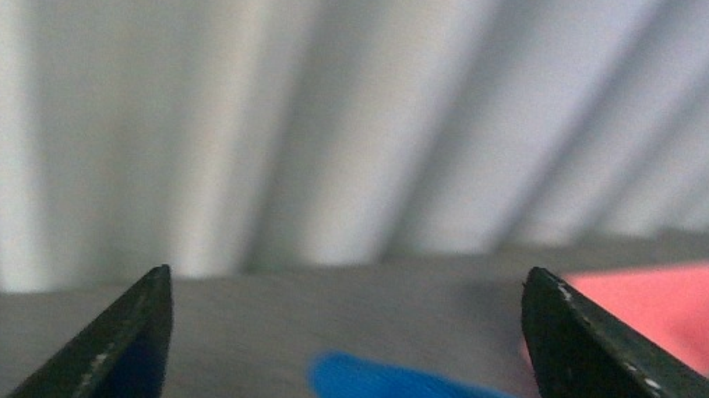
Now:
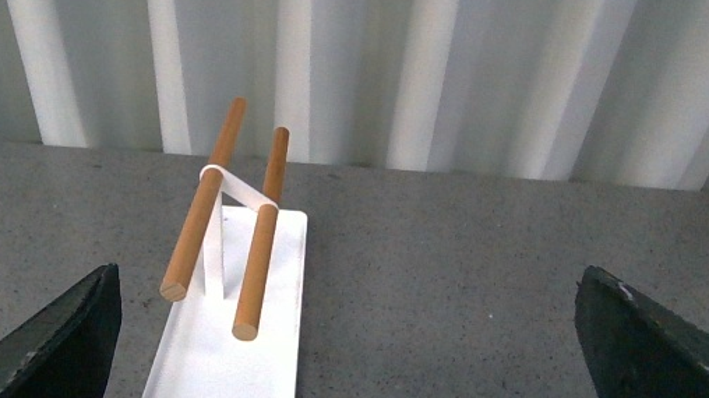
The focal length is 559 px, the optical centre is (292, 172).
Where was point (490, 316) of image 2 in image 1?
out of view
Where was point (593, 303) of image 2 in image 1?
on the gripper
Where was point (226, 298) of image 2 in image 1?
out of view
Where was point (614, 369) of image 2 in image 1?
on the gripper
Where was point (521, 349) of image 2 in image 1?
out of view
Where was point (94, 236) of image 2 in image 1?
out of view
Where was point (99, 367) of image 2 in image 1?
on the gripper
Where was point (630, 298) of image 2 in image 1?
on the gripper
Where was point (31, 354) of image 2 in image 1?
on the gripper
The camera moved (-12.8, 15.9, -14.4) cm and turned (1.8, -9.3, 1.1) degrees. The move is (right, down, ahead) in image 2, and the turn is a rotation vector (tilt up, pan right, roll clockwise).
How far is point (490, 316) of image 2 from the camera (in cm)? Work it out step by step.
Match in image 1: out of view, so can't triangulate
Depth by eye ~ 48.5 cm
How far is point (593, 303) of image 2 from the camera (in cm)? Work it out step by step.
Match in image 1: it moves with the camera, so can't triangulate
Depth by eye ~ 9.4 cm
